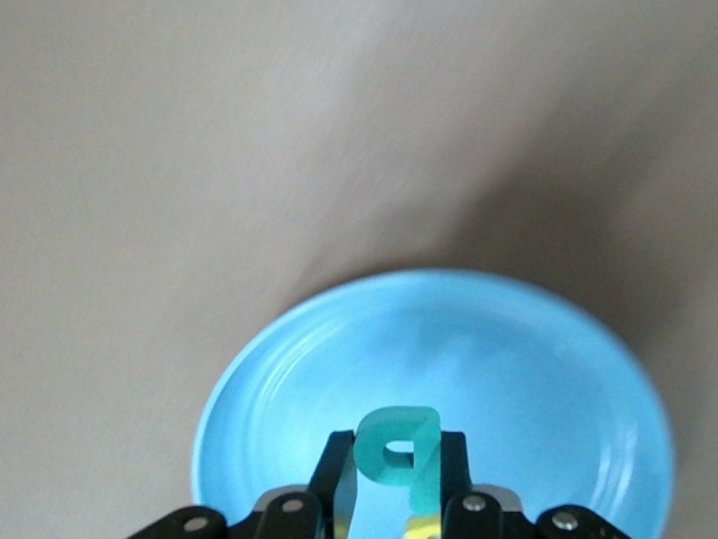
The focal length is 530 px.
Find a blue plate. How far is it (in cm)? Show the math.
Position in the image: (556, 408)
Endpoints: (214, 388), (664, 416)
Apparent size = sqrt((664 - 214)^2 + (416 - 388)^2) = 451 px
Actual size: about 17.3 cm
Depth = focal length * actual size / apparent size = 530 * 17.3 / 451 = 20.3 cm
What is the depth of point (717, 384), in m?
0.228
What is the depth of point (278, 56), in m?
0.191
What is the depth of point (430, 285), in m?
0.192
